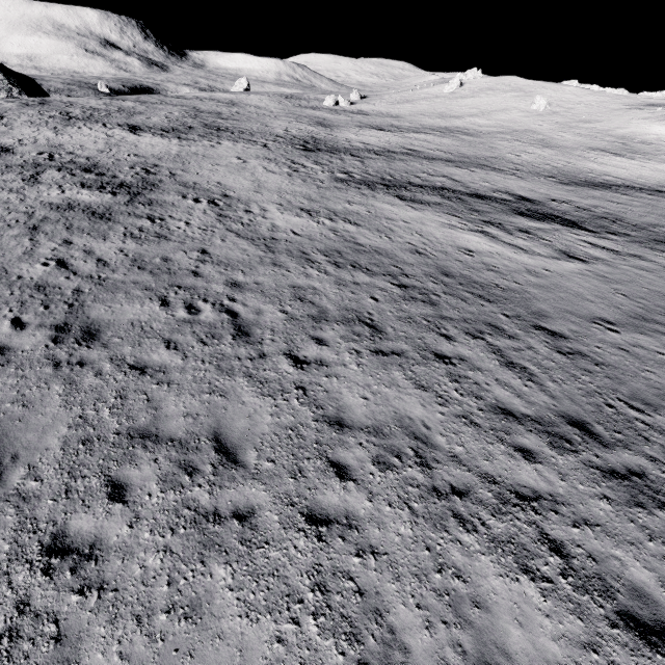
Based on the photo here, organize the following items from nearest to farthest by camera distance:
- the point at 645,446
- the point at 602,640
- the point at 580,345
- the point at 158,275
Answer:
the point at 602,640, the point at 645,446, the point at 580,345, the point at 158,275

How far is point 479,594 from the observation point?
5.18 metres

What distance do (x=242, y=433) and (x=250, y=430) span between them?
0.18 metres

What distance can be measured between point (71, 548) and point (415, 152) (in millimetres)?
45295

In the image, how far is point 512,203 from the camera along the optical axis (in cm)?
2477

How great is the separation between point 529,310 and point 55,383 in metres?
14.7

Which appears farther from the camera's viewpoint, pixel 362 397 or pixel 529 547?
pixel 362 397

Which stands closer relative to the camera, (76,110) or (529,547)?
(529,547)

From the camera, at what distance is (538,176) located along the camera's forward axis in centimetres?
3453

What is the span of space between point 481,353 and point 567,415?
262cm

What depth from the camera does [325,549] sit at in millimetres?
5508

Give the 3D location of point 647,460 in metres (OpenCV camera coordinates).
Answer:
(7.06, 2.87, 7.45)

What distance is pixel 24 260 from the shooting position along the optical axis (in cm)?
1216

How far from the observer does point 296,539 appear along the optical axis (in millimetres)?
5586

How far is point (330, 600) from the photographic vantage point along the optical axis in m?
4.98

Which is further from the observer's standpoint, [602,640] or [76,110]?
[76,110]

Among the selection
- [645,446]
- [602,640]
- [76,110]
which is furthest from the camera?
[76,110]

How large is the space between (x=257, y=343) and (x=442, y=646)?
24.1 feet

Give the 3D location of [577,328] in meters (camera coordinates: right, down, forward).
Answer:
(8.53, -0.13, 11.59)

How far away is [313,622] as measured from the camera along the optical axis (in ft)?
15.6

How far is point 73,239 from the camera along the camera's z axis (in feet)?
45.4

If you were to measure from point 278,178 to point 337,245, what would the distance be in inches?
495

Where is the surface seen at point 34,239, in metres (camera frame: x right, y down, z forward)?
(-12.13, -3.79, 13.55)
